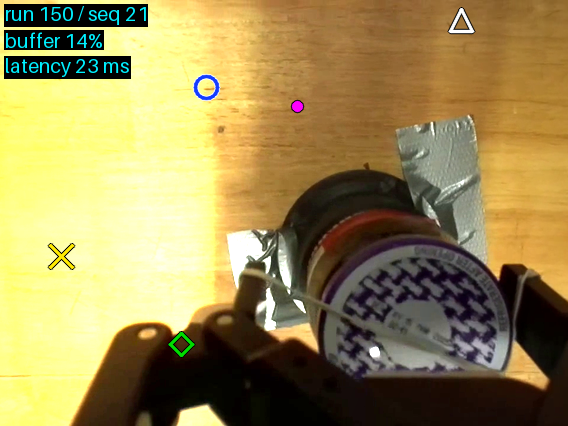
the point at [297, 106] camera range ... 265 millimeters
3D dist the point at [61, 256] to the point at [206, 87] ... 143 millimeters
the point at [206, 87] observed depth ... 264 millimeters
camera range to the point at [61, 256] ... 286 millimeters
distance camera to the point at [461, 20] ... 254 millimeters
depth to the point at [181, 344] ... 113 millimeters
